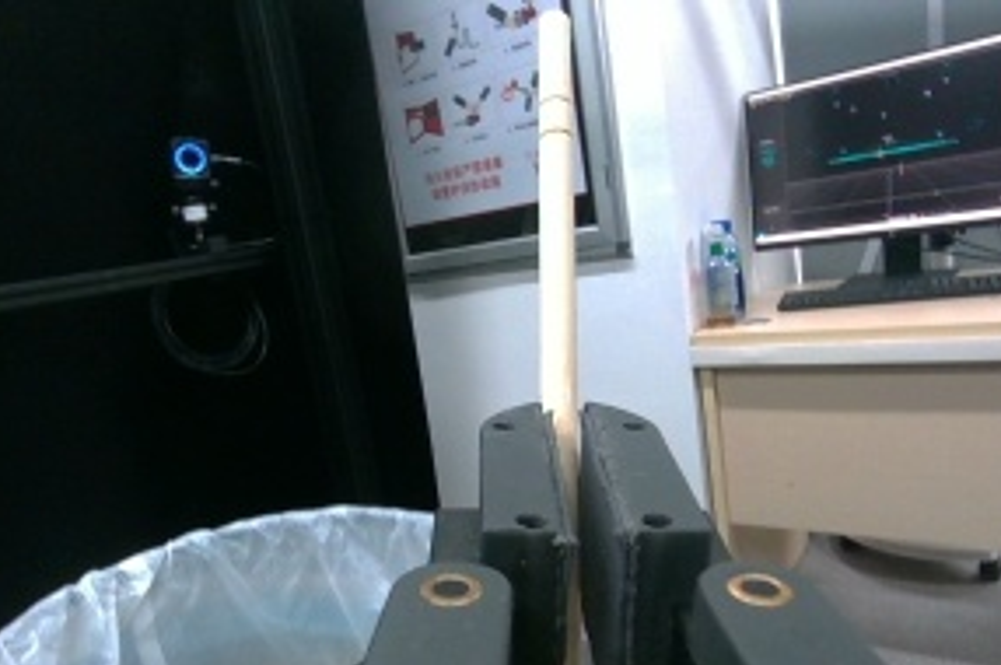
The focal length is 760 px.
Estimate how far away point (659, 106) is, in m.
1.403
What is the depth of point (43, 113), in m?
1.286
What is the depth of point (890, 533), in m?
1.399
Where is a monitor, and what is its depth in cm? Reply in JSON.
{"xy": [904, 148], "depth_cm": 153.7}
